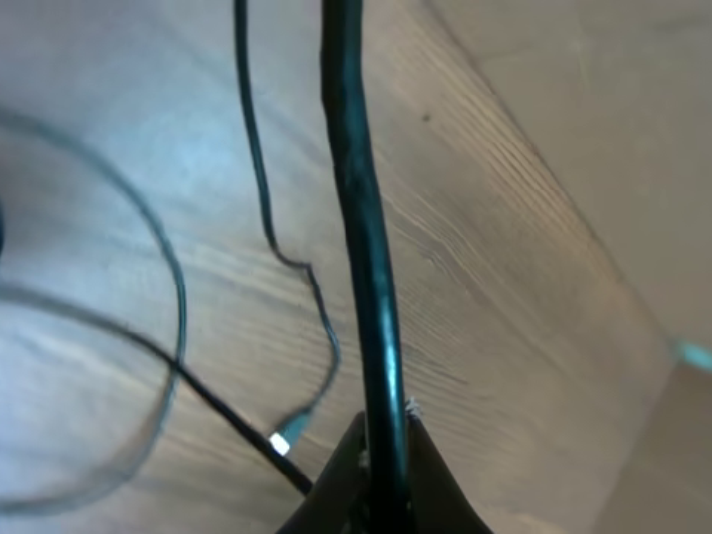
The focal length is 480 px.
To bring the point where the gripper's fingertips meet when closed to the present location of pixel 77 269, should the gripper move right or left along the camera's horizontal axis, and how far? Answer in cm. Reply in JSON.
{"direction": "left", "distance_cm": 18.7}

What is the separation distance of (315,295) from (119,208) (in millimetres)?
166

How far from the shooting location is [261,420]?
1.392 feet

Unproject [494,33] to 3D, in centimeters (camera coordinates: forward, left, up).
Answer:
(39.9, -11.8, 19.8)

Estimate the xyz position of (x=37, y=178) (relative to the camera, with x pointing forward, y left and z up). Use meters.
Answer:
(0.305, 0.192, 0.053)

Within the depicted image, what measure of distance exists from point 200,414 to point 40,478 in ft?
0.35

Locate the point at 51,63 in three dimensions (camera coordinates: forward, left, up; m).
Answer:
(0.296, 0.178, 0.120)

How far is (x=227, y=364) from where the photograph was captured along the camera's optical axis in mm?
396

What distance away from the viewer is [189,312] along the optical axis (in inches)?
14.60

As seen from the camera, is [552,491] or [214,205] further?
[552,491]

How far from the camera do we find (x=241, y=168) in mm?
366

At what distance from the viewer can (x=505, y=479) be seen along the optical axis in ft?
2.11

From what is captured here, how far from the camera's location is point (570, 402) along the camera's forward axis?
69.0 cm

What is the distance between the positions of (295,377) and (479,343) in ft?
0.76

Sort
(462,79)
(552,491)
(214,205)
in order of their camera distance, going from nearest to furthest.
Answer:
1. (214,205)
2. (462,79)
3. (552,491)

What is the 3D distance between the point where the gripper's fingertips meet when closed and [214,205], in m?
0.30

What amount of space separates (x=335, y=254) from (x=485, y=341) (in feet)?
0.78

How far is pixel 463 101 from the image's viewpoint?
46.1 centimetres

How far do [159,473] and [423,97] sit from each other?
38.6 cm

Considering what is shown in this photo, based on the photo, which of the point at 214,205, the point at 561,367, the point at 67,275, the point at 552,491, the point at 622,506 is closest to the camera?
the point at 67,275

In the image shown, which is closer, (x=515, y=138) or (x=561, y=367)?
(x=515, y=138)

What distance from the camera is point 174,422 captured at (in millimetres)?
384

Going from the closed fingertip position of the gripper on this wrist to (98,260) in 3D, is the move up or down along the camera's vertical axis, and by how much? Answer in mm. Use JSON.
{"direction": "up", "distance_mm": 38}

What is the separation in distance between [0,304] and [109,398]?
0.306ft

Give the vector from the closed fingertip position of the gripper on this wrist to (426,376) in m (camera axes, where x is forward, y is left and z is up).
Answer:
(0.423, -0.070, -0.084)

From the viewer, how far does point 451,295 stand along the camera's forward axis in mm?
512

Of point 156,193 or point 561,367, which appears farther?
point 561,367
